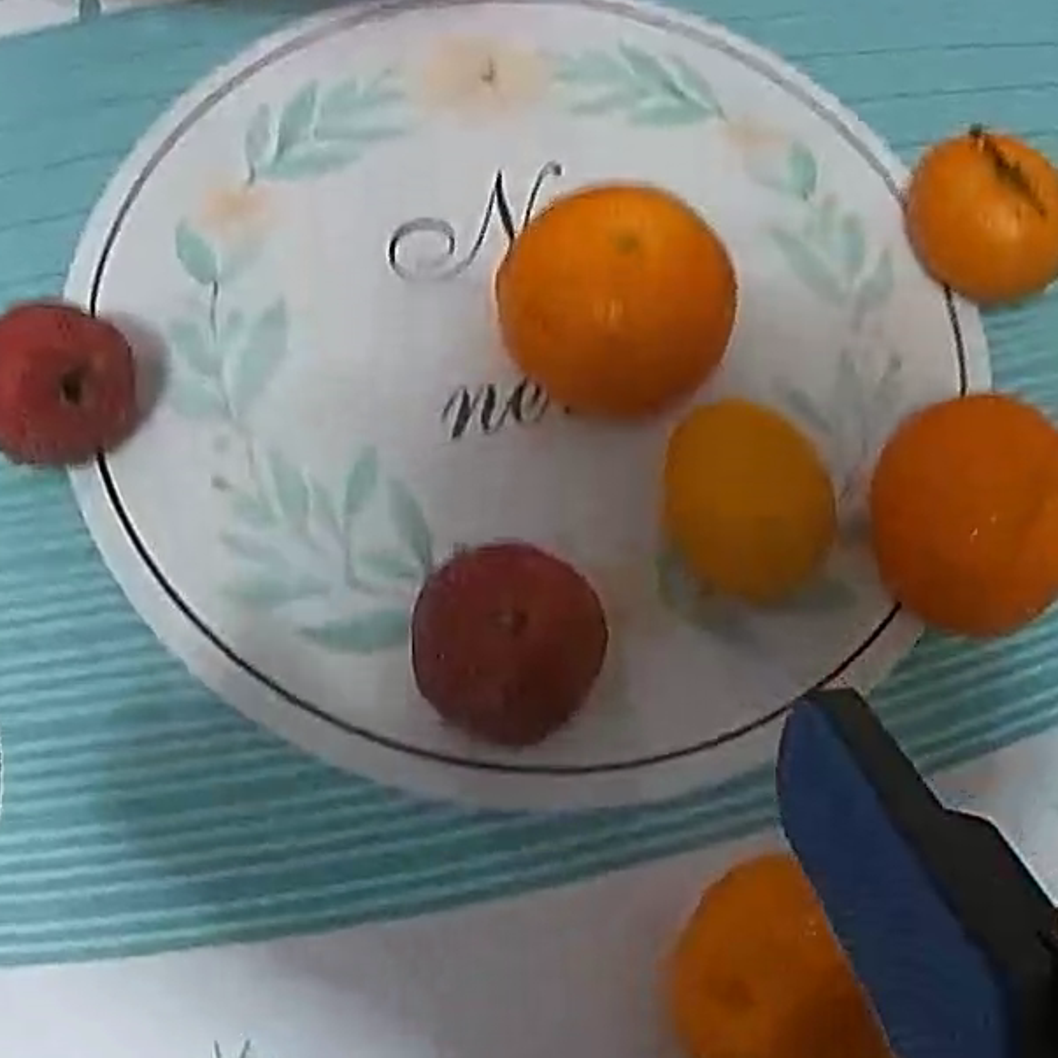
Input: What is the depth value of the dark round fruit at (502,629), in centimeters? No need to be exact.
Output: 17 cm.
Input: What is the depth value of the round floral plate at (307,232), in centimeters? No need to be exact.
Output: 24 cm.
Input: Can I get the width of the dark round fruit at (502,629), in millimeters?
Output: 32 mm.
